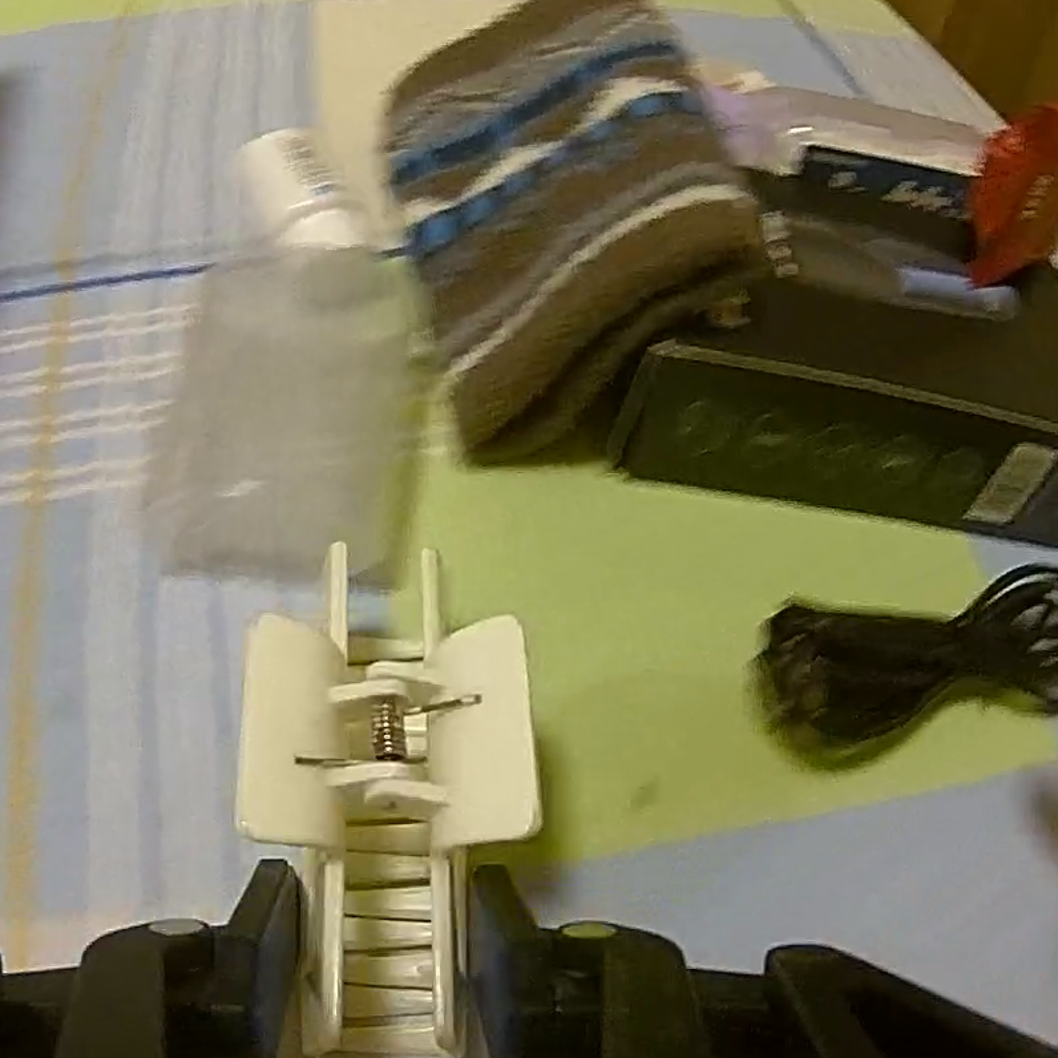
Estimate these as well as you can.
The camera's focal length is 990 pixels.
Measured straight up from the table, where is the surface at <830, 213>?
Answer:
Approx. 0.041 metres
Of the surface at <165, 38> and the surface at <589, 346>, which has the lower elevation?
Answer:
The surface at <165, 38>
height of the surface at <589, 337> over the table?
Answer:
Approx. 0.035 metres
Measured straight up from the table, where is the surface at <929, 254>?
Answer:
Approx. 0.042 metres
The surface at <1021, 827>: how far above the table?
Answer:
Approx. 0.000 metres
